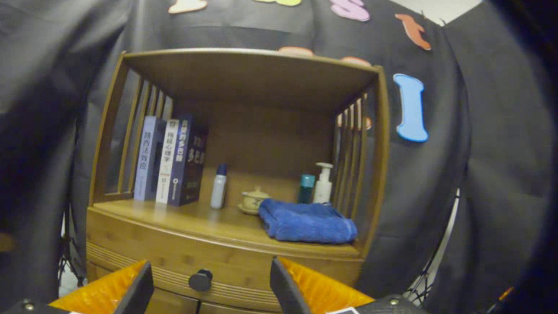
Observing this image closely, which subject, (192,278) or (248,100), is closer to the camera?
(192,278)

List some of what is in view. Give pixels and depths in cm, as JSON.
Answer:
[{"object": "small white bottle", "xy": [217, 185], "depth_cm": 63.9}, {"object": "countertop", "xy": [186, 217], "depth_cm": 46.4}, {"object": "teal container", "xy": [306, 188], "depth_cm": 67.5}, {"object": "dark round knob", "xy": [201, 280], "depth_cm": 31.6}, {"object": "folded blue towel", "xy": [307, 222], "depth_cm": 42.5}, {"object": "wooden cabinet", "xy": [229, 244], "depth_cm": 37.2}]

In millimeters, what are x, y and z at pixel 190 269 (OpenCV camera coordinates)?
(-147, 231, 355)

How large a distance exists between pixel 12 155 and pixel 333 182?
939 millimetres

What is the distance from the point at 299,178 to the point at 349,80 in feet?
1.283

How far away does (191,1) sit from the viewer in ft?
2.729

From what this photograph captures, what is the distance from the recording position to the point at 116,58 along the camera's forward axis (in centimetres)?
68.4

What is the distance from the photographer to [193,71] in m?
0.530

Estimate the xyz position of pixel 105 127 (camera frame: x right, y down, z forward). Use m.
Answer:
(-0.349, -0.079, 0.391)

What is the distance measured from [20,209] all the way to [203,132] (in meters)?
0.656

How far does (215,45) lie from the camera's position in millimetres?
824

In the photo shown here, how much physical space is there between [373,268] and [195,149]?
83.1 centimetres

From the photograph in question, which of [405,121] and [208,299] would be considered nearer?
[208,299]

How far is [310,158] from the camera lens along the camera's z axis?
775 mm

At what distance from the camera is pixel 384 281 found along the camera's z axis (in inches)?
31.01

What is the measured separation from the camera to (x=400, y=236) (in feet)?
2.662

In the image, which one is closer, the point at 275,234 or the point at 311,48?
the point at 275,234

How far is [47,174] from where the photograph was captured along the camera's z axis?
0.470 meters
